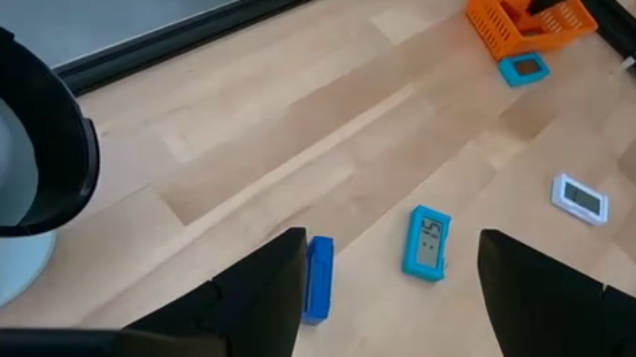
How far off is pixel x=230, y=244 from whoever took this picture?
around 35.8 centimetres
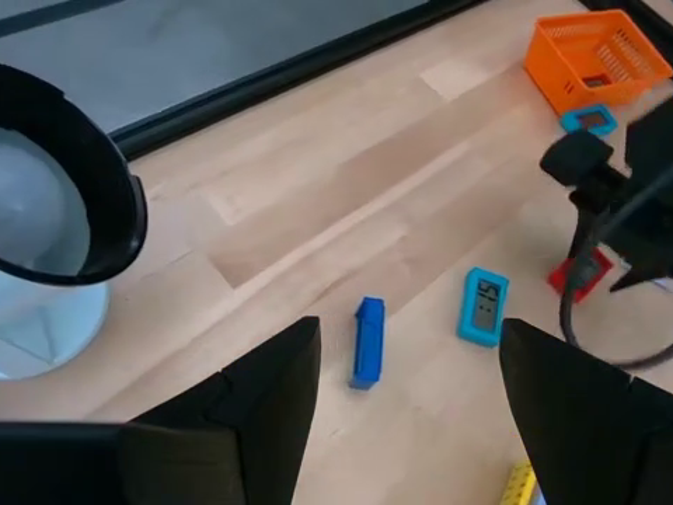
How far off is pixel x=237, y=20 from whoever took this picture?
around 175.1 centimetres
